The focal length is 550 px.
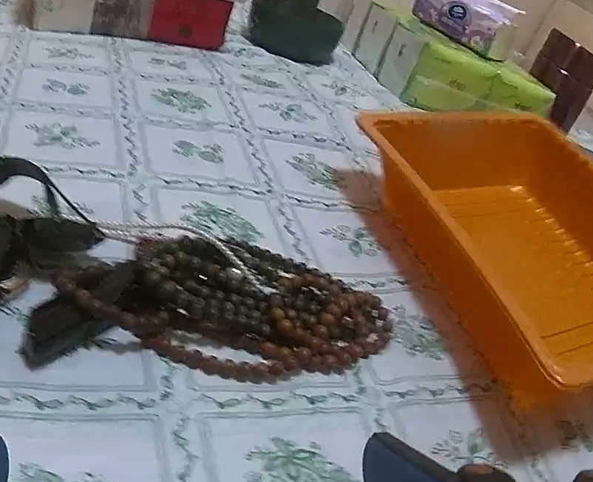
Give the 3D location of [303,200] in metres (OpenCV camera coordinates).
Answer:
(0.005, -0.029, 0.390)

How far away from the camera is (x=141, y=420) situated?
0.205m

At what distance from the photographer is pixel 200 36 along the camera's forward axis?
58.1 cm

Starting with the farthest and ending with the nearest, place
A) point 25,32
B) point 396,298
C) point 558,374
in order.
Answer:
1. point 25,32
2. point 396,298
3. point 558,374

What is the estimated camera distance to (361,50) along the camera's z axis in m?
0.756

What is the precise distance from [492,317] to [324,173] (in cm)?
18.7

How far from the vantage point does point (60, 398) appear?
7.76 inches

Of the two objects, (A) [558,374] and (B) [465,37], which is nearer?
(A) [558,374]

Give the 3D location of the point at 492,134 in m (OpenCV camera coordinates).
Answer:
(0.171, -0.093, 0.450)

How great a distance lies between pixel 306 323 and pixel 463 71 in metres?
0.512

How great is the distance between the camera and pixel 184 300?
241 mm

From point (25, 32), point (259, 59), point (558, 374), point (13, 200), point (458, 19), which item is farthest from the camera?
point (458, 19)

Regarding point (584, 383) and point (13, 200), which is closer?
point (584, 383)

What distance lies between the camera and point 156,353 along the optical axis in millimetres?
236

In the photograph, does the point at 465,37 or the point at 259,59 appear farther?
the point at 465,37

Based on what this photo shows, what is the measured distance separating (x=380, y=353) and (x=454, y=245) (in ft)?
0.273

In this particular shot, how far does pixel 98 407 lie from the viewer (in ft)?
0.659

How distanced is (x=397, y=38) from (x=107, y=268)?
0.561 m

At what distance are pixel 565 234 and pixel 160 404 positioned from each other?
14.92 inches

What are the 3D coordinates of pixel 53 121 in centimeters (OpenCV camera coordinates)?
(-16.6, -8.8, 35.4)

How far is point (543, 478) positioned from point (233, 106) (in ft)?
1.219

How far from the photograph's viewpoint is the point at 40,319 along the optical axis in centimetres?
20.7

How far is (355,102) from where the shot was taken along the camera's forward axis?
1.874 ft
